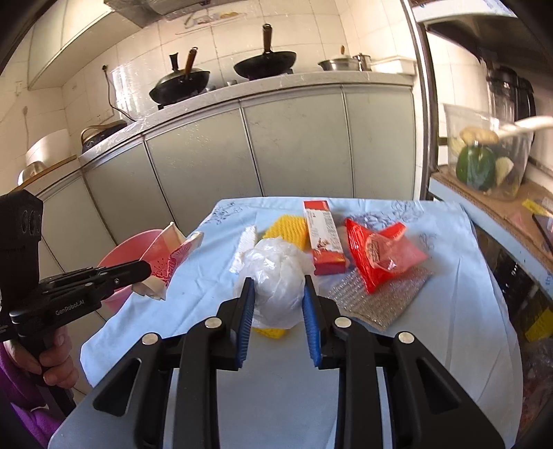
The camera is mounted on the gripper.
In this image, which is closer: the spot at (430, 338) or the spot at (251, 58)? The spot at (430, 338) is closer.
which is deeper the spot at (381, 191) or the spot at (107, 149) My answer is the spot at (381, 191).
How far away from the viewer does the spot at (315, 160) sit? Maybe 80.6 centimeters.
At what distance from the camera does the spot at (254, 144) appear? Close to 74.1 centimeters.
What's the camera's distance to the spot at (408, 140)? I'd estimate 80.3 centimeters.
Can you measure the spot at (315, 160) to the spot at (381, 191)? Around 37.6 centimeters.
